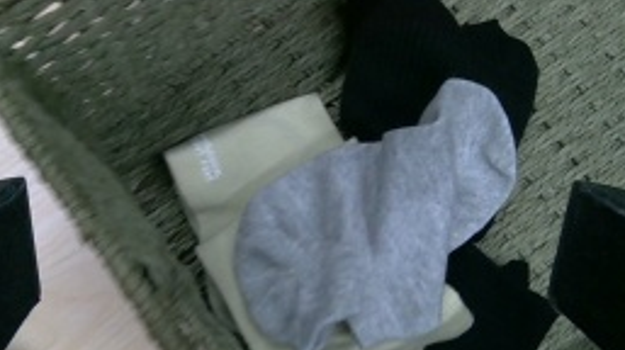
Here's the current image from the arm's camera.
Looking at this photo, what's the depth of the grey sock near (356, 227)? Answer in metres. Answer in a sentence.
I'd say 0.196 m.
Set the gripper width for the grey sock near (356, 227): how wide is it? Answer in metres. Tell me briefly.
The grey sock near (356, 227): about 0.075 m.
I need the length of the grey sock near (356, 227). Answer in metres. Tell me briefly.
0.121 m or so.
